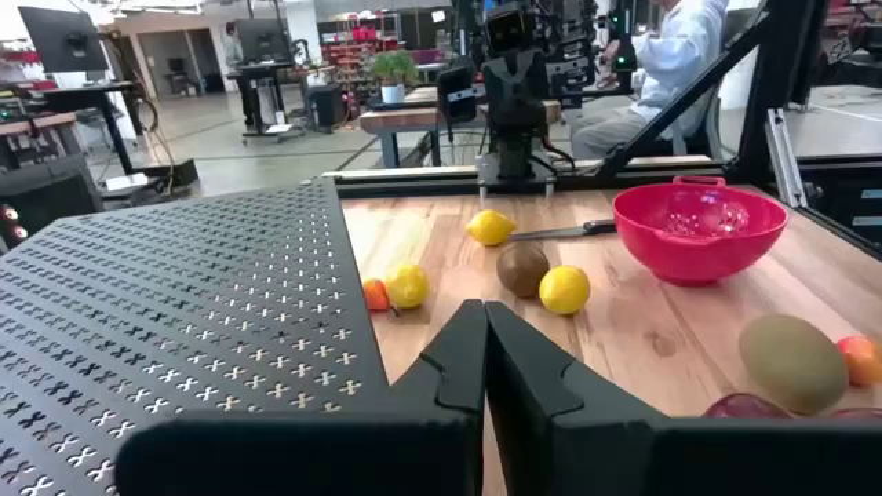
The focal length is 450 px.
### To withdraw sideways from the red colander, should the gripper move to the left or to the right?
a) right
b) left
b

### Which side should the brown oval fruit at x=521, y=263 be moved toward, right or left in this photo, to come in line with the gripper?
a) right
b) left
b

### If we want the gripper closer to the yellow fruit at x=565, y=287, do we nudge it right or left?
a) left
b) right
b

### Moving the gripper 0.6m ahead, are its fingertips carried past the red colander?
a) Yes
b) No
a

